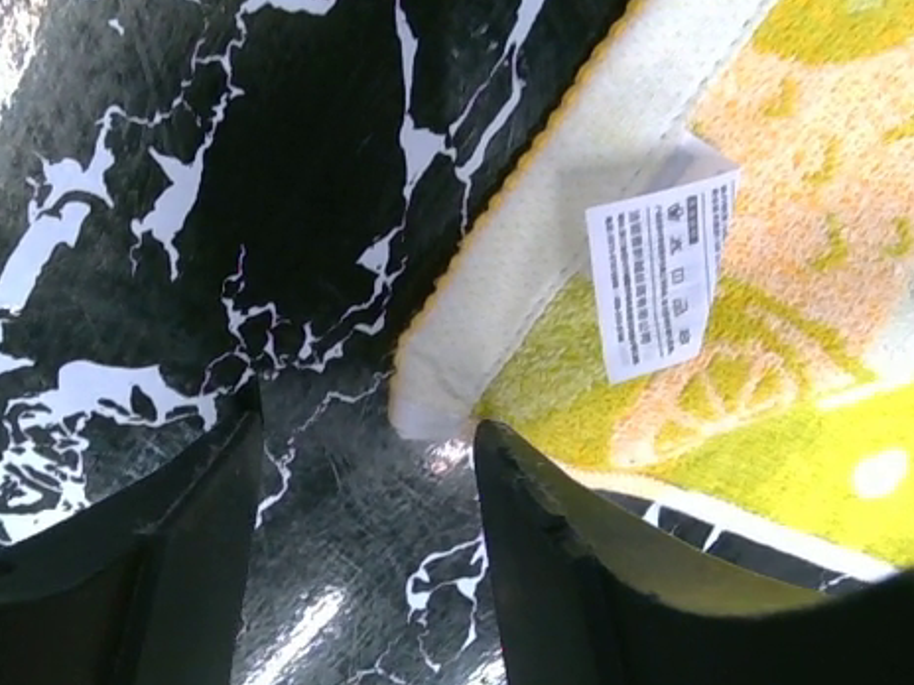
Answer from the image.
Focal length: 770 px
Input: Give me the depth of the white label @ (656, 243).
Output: 5.6in
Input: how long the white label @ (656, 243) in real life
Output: 1.8in
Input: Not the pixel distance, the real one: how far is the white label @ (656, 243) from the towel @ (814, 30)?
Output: 1.7in
